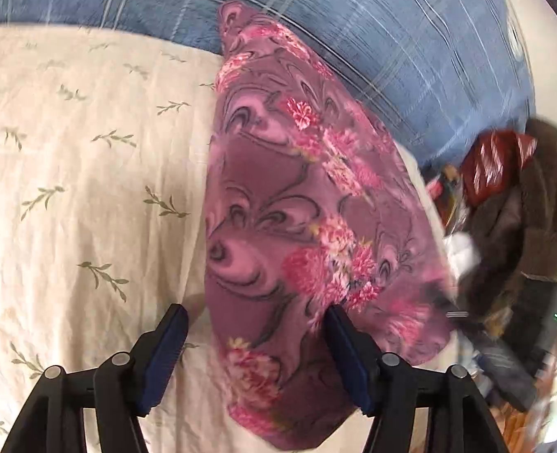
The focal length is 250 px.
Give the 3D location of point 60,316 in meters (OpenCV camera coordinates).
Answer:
(-0.109, 0.043, 0.086)

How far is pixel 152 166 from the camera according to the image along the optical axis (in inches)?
6.01

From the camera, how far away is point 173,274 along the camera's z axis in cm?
13.7

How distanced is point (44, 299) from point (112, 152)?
10.1cm

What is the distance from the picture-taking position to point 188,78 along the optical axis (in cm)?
19.5

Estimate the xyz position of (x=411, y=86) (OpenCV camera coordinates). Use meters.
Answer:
(0.207, -0.217, 0.310)

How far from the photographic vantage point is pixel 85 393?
0.161ft

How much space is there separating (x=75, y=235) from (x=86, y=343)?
2.31 inches

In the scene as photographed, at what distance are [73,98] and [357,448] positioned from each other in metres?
0.393

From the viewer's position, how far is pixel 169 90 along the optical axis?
7.08 inches

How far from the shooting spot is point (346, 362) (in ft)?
0.276

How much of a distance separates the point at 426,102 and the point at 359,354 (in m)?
0.418

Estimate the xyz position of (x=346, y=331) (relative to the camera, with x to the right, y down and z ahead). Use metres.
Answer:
(0.028, 0.041, 0.092)

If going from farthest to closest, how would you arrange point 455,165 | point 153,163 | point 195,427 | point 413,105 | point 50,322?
point 455,165 > point 413,105 > point 153,163 > point 195,427 > point 50,322

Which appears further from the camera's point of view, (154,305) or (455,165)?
(455,165)

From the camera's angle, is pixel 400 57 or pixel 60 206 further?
pixel 400 57

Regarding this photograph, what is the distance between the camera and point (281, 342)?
0.099m

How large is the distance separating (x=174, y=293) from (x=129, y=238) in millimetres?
41

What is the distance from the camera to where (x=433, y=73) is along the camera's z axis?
0.285m

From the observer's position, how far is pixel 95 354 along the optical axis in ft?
0.299

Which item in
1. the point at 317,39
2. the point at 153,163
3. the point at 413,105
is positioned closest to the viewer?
the point at 153,163

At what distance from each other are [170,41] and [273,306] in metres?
0.273

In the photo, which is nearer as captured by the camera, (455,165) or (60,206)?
(60,206)
